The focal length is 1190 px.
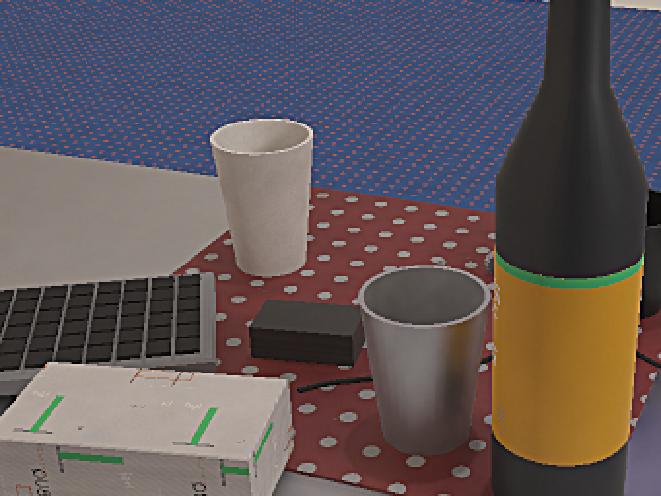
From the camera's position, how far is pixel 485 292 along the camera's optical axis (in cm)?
67.7

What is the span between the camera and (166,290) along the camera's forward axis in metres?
0.867

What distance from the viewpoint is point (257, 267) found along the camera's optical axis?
0.914 meters

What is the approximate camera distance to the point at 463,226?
0.984 meters

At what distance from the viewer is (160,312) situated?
2.751ft

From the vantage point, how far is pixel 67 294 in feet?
2.873

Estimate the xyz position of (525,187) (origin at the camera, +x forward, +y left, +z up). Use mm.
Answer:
(560, -93, 29)

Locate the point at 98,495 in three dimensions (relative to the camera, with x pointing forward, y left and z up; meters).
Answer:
(0.653, 0.125, -0.134)

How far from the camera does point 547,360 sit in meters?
0.587

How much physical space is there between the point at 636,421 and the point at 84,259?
46.8 centimetres

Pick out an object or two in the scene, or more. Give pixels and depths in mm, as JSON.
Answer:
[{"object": "box", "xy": [142, 446], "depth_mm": 636}, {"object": "bottle", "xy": [568, 265], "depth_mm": 562}, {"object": "cup", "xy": [265, 191], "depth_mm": 878}]

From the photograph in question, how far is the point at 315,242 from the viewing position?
0.970 meters

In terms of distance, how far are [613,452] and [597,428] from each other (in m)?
0.023
